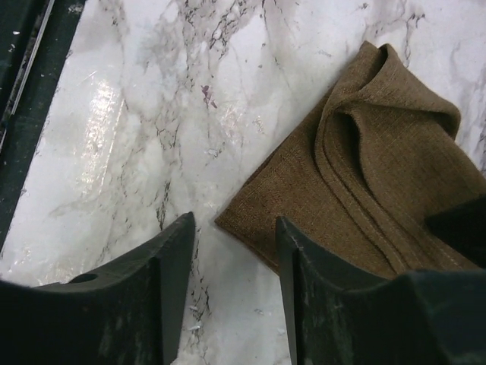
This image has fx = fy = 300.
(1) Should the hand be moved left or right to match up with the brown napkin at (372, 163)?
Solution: right
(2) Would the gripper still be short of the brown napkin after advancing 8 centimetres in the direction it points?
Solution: Nope.
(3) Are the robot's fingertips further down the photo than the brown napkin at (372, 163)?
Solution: Yep.
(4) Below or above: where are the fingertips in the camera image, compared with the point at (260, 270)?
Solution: Above.
